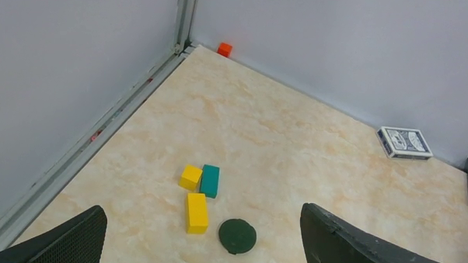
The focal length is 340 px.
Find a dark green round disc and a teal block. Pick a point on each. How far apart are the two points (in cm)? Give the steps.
Dark green round disc: pixel (237, 234), depth ≈ 46.4 cm
Teal block: pixel (210, 170), depth ≈ 51.2 cm
Offset in the image plane ≈ 9.6 cm
Depth offset = 51.2 − 46.4 = 4.8 cm
Distance = √(offset in the image plane² + depth offset²) = √(9.6² + 4.8²) = 10.7 cm
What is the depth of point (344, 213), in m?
0.534
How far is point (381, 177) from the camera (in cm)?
59.8
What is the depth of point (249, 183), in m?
0.529
